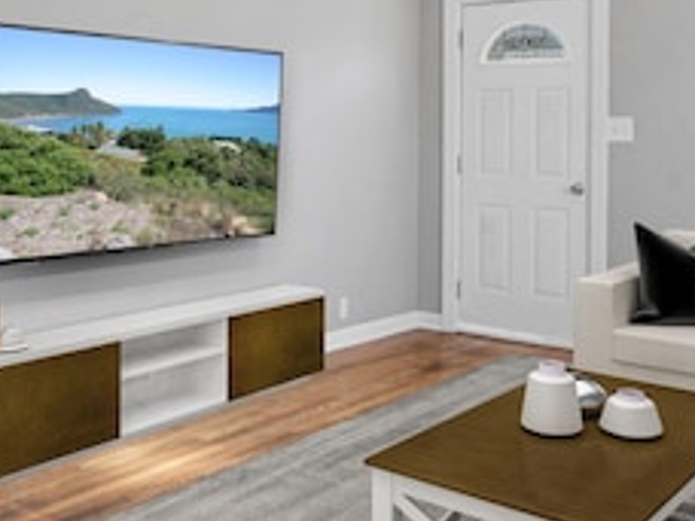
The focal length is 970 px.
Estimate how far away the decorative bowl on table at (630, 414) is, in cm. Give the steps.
Opposite edges: (598, 422), (662, 422)
Actual span: about 17.6 cm
Span in the image = 662 - 598 = 64 px
Distance from the camera = focal length * actual span / span in the image = 970 * 17.6 / 64 = 266.8 cm
